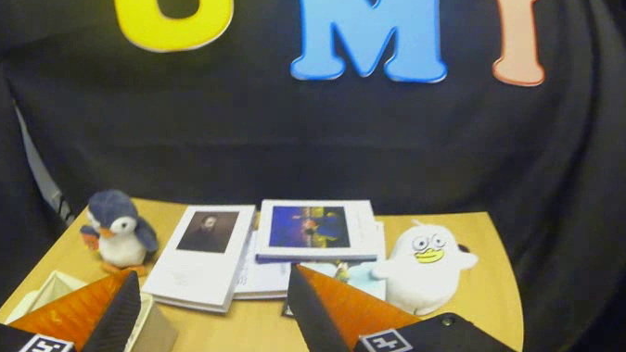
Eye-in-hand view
[request] Find the depth of the yellow bill located at (427, 255).
[reply] About 49.9 cm
[request] Of the point at (86, 330) and the point at (114, 105), which one is farther from the camera?
[reply] The point at (114, 105)
[request] Tell which is farther away: the point at (259, 207) or the point at (376, 326).
[reply] The point at (259, 207)
[request] From where this photo was taken, how far away is the point at (198, 151)?
[reply] About 74.9 cm
[request] What distance is the point at (127, 147) from the camera at?
[reply] About 74.8 cm
[request] please estimate depth for the point at (290, 130)
[reply] About 70.3 cm
[request] Quick check: how far is the point at (86, 330) from the yellow bill located at (427, 255)?
[reply] About 52.1 cm
